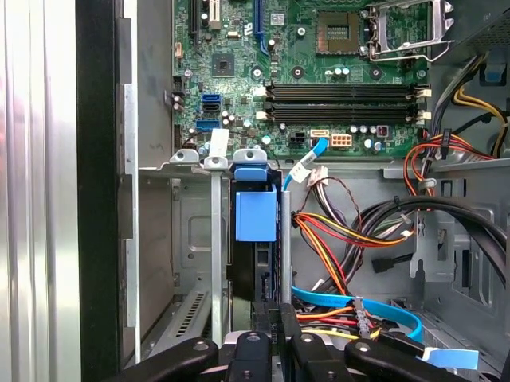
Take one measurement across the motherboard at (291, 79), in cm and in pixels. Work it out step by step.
True size ≈ 25.0 cm
Edge pixels: (172, 79), (426, 79)
Size in the image = 426 - 172 = 254 px
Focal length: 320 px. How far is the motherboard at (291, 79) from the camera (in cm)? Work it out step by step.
Distance from the camera = focal length · true size / size in the image = 320 · 25.0 / 254 = 31.5 cm
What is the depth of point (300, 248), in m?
0.33
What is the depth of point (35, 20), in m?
0.33
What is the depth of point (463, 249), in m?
0.32
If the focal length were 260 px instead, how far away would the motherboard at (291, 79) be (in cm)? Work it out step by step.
Distance from the camera = focal length · true size / size in the image = 260 · 25.0 / 254 = 25.6 cm
